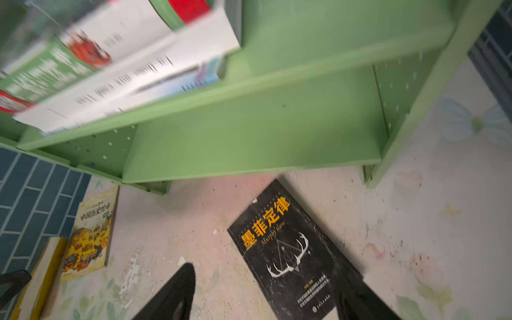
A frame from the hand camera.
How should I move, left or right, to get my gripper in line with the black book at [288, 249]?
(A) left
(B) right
B
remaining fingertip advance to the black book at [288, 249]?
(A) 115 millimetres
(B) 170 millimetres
B
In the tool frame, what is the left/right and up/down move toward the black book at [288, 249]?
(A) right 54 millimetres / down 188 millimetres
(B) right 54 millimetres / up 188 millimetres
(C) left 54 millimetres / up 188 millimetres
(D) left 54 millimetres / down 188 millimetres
A
